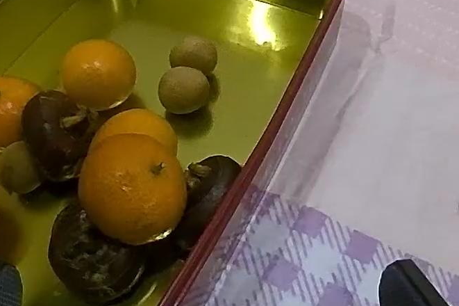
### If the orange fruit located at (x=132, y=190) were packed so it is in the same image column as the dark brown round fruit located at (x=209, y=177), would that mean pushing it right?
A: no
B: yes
B

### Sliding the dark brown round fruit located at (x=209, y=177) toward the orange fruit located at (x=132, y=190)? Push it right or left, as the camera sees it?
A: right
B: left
B

